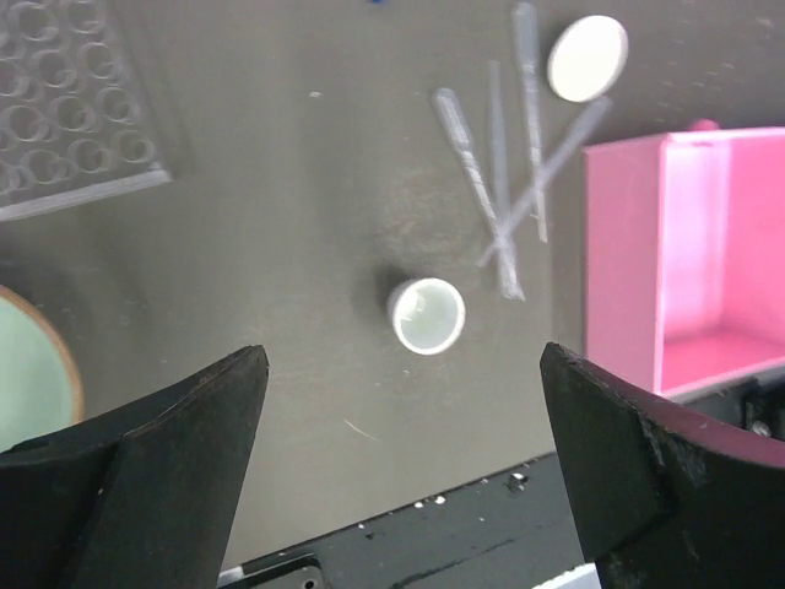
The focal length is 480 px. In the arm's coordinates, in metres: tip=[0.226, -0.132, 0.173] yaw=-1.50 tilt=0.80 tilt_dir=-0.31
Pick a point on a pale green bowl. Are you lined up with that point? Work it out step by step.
Pale green bowl: at (42, 401)
Where the gripper would land, going straight down: (312, 291)
Offset right in the image ≈ -0.139 m
Offset up in the image ≈ -0.043 m
Image right, in the arm's axes = (cos(yaw), sin(yaw)) = (cos(-1.50), sin(-1.50)) = (0.071, -0.997)
Image up, in the arm's axes = (-sin(yaw), cos(yaw)) = (0.997, 0.071)
Move = offset right × image right + offset up × image up = -0.139 × (0.071, -0.997) + (-0.043) × (0.997, 0.071) = (-0.053, 0.136) m
Target = tip + move = (0.226, -0.132) + (-0.053, 0.136) = (0.173, 0.004) m
Distance to move = √((-0.053)² + 0.136²) = 0.146 m
Lined up (within 0.02 m)? 0.146 ≥ 0.02, so no
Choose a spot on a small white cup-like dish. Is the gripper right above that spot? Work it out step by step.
Small white cup-like dish: at (426, 309)
Where the gripper would land, going straight down: (312, 291)
Offset right in the image ≈ 0.070 m
Offset up in the image ≈ -0.013 m
Image right, in the arm's axes = (cos(yaw), sin(yaw)) = (cos(-1.50), sin(-1.50)) = (0.071, -0.997)
Image up, in the arm's axes = (-sin(yaw), cos(yaw)) = (0.997, 0.071)
Move = offset right × image right + offset up × image up = 0.070 × (0.071, -0.997) + (-0.013) × (0.997, 0.071) = (-0.008, -0.071) m
Target = tip + move = (0.226, -0.132) + (-0.008, -0.071) = (0.218, -0.203) m
Distance to move = √((-0.008)² + (-0.071)²) = 0.071 m
Lined up (within 0.02 m)? 0.071 ≥ 0.02, so no
